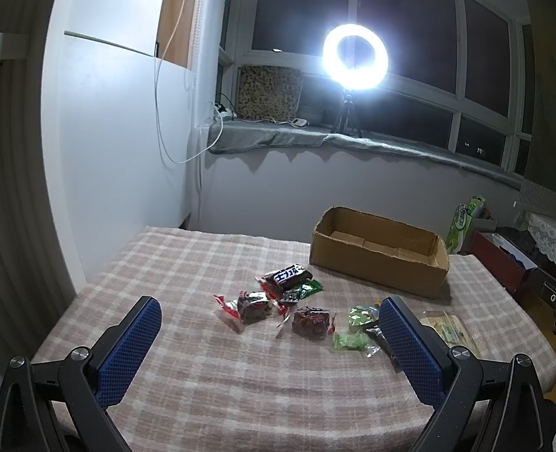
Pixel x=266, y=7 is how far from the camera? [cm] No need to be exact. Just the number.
121
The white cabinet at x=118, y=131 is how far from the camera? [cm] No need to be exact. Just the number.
40
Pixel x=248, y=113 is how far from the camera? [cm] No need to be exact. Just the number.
140
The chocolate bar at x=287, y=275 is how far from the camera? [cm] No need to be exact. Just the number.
41
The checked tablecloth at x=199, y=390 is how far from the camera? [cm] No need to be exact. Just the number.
22
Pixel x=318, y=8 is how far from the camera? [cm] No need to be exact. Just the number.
121
